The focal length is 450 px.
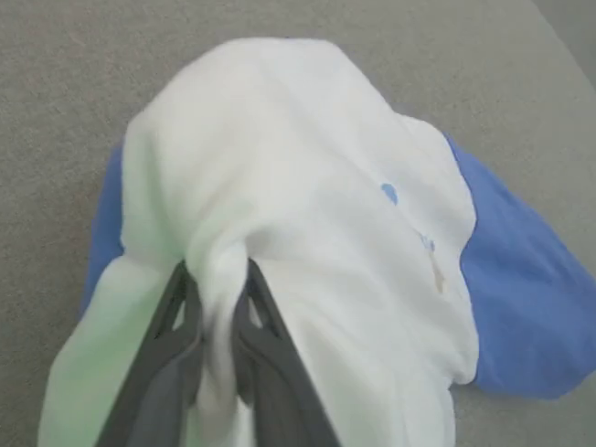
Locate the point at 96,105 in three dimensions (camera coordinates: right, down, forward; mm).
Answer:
(-96, -58, 203)

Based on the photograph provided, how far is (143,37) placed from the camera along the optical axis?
0.236 meters

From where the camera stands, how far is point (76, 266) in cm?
17.0

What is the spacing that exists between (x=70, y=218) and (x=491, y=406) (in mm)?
263

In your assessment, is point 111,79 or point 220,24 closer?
point 111,79

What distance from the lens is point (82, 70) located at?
0.207 metres

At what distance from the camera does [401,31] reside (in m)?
0.386

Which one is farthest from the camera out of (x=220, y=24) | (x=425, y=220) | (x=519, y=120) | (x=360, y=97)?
(x=519, y=120)

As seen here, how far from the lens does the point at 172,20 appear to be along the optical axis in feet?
0.831

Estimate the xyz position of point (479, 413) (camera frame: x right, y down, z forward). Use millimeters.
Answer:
(104, 111, 280)

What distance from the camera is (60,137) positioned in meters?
0.187

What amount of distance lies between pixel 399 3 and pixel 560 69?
0.771 feet

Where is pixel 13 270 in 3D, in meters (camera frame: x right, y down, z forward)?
(-0.109, 0.018, 0.155)

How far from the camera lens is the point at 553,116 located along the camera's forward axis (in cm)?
48.2

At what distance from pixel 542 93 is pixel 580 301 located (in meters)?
0.250

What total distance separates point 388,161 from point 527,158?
0.245 metres

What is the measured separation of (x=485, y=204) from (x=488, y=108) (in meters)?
0.163

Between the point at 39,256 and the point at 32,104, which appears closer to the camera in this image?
the point at 39,256

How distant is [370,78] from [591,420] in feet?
0.940

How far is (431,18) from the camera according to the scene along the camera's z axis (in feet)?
1.394

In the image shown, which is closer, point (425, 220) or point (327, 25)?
point (425, 220)

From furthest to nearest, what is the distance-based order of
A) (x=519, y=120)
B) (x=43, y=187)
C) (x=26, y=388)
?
(x=519, y=120) > (x=43, y=187) > (x=26, y=388)

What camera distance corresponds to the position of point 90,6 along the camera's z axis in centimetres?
22.6
